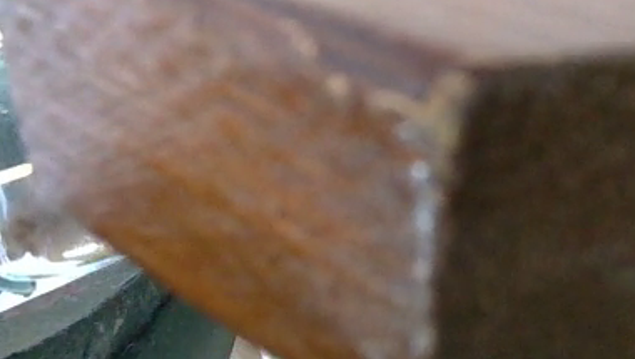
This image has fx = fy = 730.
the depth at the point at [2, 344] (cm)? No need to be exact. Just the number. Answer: 9
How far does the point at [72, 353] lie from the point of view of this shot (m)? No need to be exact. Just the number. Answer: 0.09
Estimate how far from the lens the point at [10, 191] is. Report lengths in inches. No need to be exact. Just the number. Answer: 11
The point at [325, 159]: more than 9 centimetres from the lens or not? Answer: no
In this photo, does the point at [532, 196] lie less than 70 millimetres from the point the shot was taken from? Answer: yes
